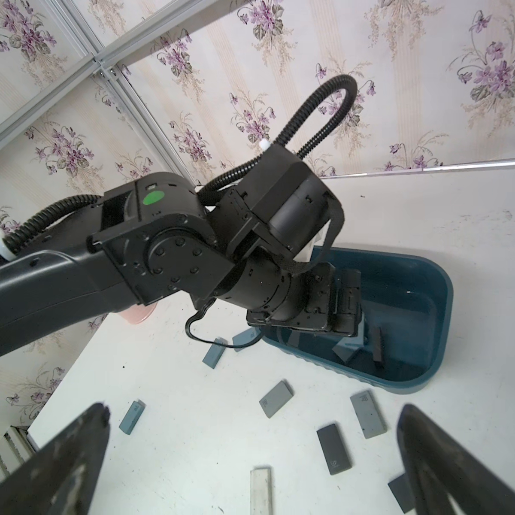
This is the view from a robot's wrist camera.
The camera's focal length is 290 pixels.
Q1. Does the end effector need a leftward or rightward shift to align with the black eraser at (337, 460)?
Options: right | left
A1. right

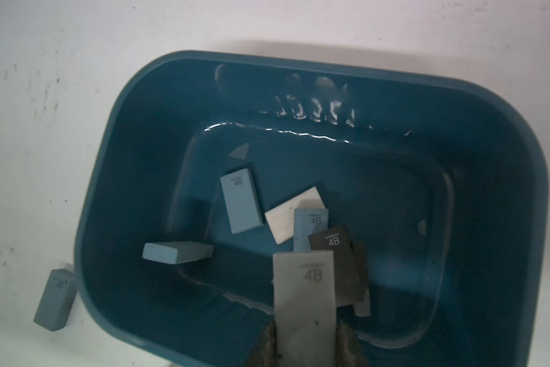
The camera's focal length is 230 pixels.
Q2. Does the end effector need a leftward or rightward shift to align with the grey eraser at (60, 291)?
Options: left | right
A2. left

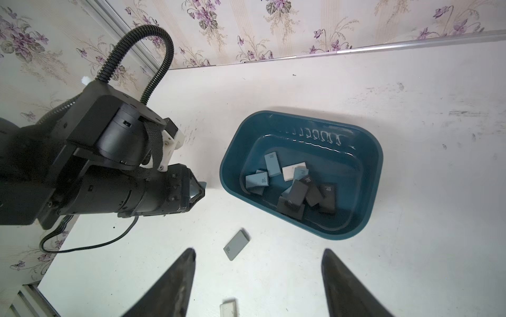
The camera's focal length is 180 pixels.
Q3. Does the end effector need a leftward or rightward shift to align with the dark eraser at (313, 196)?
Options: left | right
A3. right

